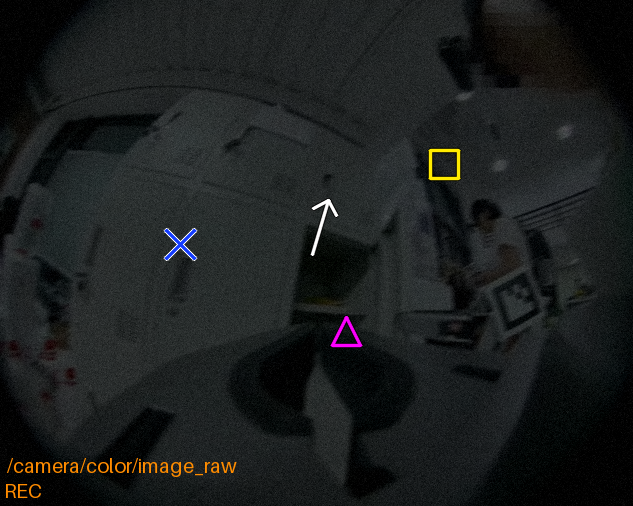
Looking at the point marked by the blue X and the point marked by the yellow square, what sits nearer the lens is the point marked by the blue X.
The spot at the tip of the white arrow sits 17.7in from the camera.
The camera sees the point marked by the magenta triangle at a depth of 2.9in.
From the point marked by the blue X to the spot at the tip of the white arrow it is 16.2in.
